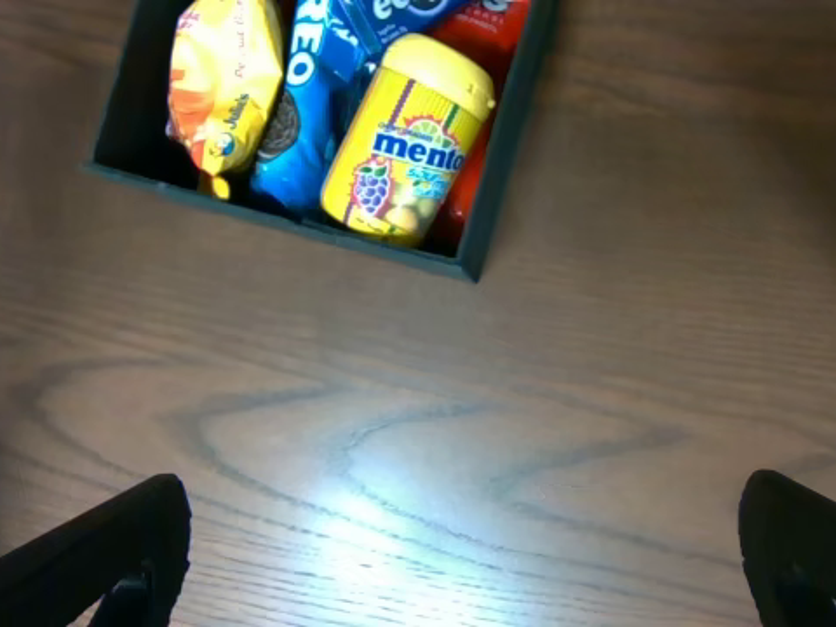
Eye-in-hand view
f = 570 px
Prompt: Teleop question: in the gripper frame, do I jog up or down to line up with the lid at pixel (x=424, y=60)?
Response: up

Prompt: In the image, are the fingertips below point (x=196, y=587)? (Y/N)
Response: N

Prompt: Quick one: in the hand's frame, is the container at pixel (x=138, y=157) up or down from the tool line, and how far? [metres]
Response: up 0.021

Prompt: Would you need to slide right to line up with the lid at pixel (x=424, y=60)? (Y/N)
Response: N

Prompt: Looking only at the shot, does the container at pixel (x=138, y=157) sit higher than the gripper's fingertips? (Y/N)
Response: Y

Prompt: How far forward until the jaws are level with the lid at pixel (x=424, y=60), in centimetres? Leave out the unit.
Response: 20.1

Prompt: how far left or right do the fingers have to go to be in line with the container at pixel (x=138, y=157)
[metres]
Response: left 0.172

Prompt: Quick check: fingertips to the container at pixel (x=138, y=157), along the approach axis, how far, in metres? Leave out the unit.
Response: 0.235

